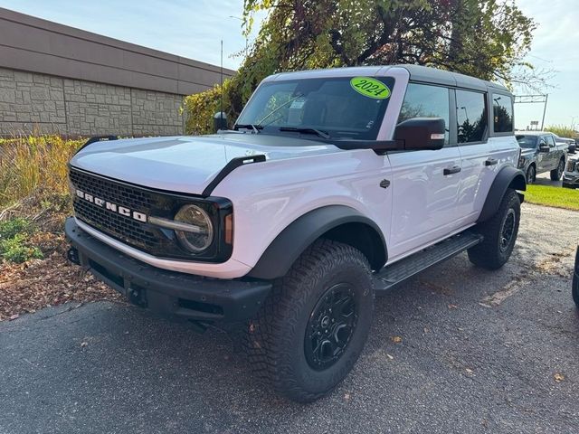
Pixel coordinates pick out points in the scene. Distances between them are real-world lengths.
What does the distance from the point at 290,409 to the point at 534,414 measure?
4.67ft

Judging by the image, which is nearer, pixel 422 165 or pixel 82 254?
pixel 82 254

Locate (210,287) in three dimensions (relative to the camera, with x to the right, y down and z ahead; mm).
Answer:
(-387, 343, 2051)

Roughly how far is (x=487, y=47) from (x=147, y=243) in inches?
272

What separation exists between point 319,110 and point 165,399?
233 cm

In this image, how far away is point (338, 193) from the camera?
2.51m

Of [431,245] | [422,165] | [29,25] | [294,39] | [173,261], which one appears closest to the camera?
[173,261]

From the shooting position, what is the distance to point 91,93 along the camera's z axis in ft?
45.6

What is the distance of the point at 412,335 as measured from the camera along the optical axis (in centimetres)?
333

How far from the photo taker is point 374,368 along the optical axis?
2.87m

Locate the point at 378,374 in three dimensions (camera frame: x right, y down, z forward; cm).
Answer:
(59, 105, 280)

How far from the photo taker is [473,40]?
6.86 metres

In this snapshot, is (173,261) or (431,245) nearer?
(173,261)

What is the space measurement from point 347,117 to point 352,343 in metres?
1.64

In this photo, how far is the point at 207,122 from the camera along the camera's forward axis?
25.9ft

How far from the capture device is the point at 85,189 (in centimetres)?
272

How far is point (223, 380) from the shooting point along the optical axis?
8.74ft

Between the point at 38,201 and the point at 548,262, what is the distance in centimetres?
666

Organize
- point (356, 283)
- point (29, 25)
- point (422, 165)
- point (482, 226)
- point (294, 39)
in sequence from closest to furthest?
point (356, 283), point (422, 165), point (482, 226), point (294, 39), point (29, 25)

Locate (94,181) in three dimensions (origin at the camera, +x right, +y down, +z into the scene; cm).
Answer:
(-120, -22, 259)

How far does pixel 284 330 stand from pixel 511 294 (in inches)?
121

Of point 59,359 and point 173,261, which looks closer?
point 173,261

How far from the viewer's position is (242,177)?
204 cm
